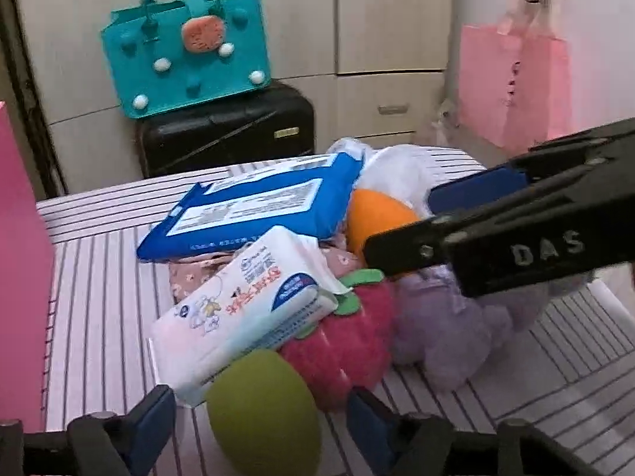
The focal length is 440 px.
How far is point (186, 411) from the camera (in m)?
0.187
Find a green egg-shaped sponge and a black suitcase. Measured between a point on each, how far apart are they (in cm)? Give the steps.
Green egg-shaped sponge: at (263, 410), depth ≈ 15.1 cm
Black suitcase: at (269, 123), depth ≈ 80.2 cm
Difference in the image plane ≈ 36.5 cm
Depth difference = 80.2 - 15.1 = 65.1 cm
Straight-line distance = √(difference in the image plane² + depth difference²) = √(36.5² + 65.1²) = 74.6 cm
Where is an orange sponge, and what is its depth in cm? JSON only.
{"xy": [374, 211], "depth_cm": 21.3}
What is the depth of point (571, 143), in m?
0.156
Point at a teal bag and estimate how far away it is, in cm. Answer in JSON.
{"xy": [194, 49], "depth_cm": 69.2}
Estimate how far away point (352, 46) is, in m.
0.945
